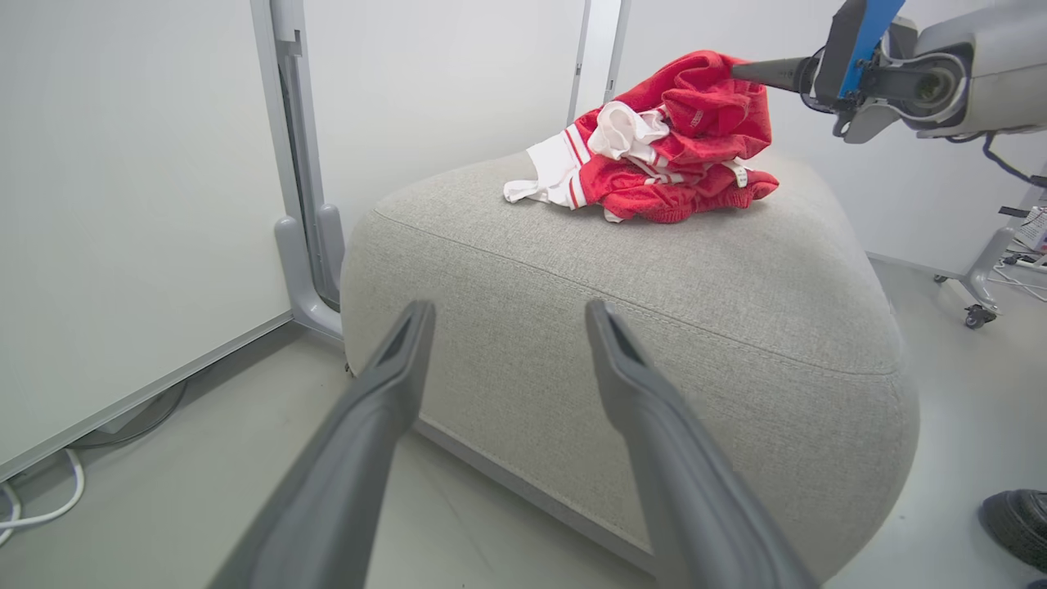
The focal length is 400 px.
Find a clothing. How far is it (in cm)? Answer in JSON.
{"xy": [644, 156], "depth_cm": 37.4}
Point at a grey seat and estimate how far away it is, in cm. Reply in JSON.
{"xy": [743, 287], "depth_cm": 30.6}
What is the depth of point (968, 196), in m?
1.024
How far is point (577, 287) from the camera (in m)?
0.323
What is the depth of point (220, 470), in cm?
50.0
